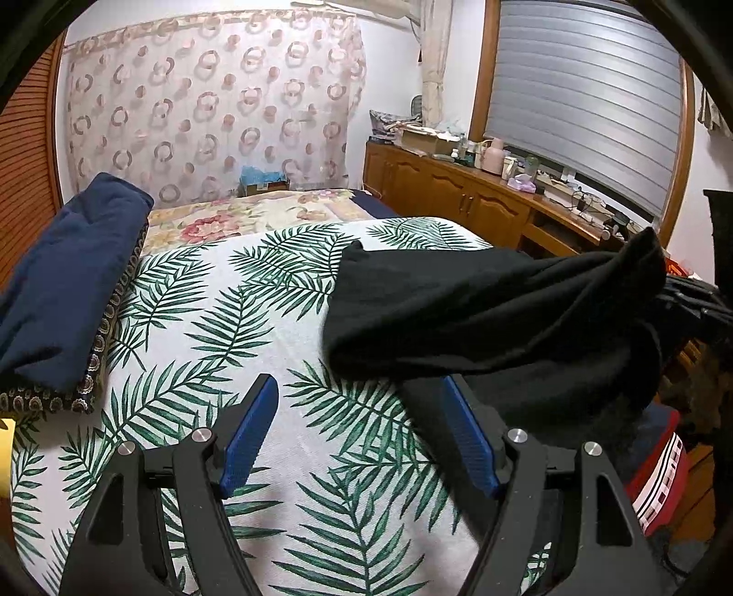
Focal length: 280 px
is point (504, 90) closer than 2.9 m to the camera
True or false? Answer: True.
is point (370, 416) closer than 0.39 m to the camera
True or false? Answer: True.
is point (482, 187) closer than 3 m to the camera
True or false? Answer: True.
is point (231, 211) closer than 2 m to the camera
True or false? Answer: True.
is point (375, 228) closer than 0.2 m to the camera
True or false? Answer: False.
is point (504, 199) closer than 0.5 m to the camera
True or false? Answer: False.
